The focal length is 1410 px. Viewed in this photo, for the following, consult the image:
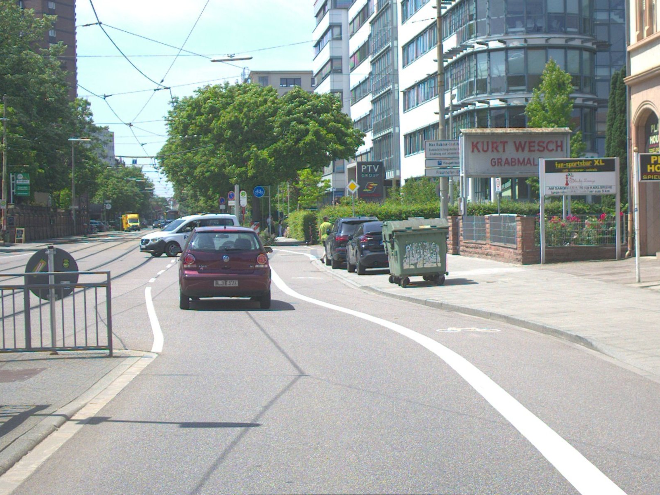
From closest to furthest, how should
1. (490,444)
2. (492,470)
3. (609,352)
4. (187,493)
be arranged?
1. (187,493)
2. (492,470)
3. (490,444)
4. (609,352)

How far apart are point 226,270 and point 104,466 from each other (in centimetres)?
1554

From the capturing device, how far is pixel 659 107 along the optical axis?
3769 cm

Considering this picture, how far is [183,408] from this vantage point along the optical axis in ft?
36.2

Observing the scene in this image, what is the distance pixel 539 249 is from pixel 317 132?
1564 inches

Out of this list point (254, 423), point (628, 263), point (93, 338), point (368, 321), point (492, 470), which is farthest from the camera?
point (628, 263)

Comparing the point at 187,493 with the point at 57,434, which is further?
the point at 57,434

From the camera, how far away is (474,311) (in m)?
23.9

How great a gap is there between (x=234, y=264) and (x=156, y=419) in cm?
1369

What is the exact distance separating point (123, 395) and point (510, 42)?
64740 mm

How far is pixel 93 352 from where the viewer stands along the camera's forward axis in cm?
1571

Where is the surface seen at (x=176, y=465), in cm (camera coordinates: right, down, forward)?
(-94, 133, 865)

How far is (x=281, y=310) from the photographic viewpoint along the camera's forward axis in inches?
928

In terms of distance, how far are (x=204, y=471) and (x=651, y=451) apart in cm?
296

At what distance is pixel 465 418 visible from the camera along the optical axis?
10.7m

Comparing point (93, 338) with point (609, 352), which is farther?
point (93, 338)

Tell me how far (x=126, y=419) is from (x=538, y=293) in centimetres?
1626

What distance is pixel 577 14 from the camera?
243ft

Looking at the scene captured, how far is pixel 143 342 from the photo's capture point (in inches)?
674

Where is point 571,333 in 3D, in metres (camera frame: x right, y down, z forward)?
(3.15, 1.11, 18.40)

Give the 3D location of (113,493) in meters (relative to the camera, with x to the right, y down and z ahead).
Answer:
(-1.19, 1.33, 7.75)

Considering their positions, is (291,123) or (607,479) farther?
(291,123)

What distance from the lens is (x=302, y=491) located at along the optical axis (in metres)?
7.78
